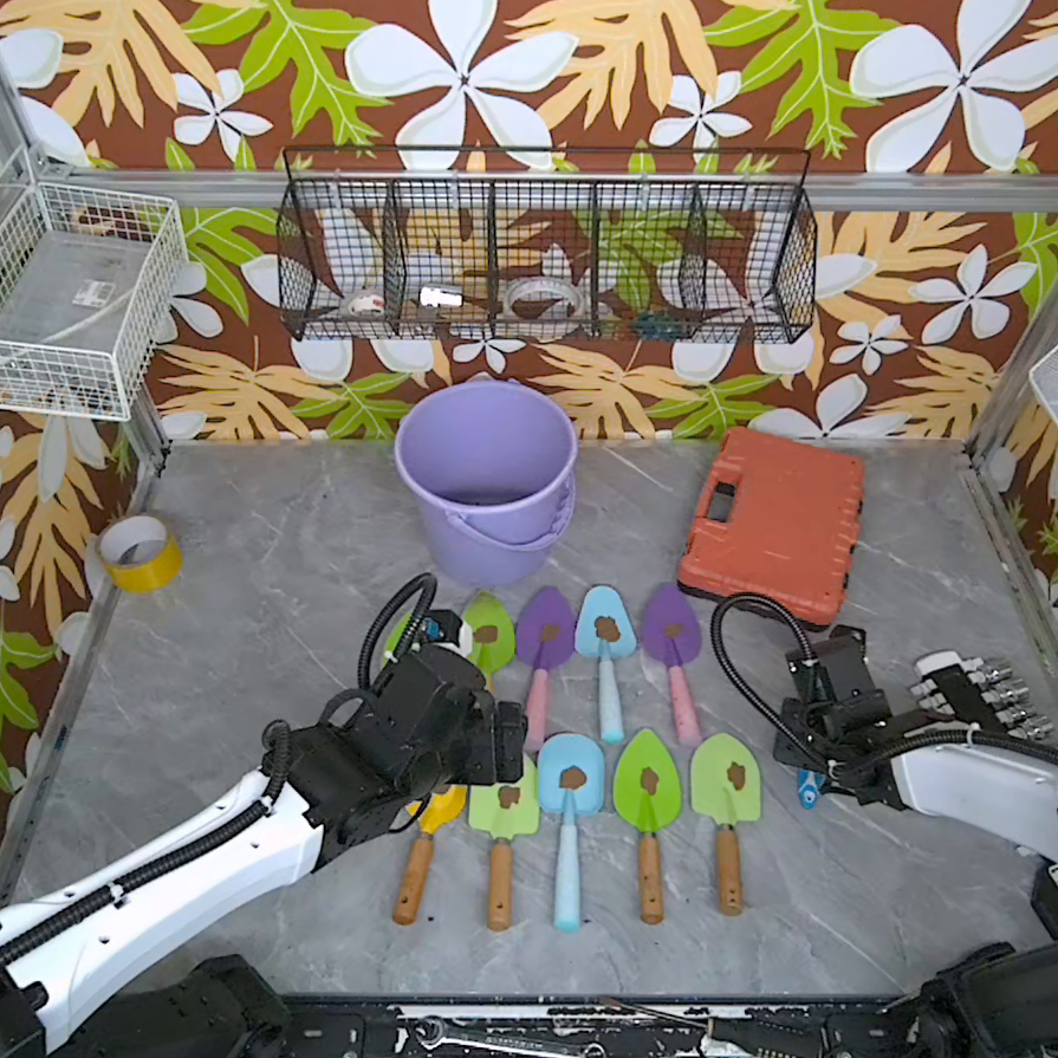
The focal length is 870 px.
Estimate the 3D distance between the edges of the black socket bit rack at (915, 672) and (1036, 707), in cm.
13.4
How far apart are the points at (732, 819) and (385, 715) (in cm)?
44.5
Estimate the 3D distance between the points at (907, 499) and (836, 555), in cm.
20.8
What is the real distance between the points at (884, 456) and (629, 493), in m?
0.371
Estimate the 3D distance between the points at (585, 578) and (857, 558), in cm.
34.1
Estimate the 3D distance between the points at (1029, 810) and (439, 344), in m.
0.845
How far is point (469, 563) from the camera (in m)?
1.090
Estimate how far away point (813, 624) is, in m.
1.006
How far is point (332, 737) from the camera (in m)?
0.607
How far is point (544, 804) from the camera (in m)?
0.899
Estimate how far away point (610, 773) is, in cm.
91.3
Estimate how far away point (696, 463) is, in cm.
119.9
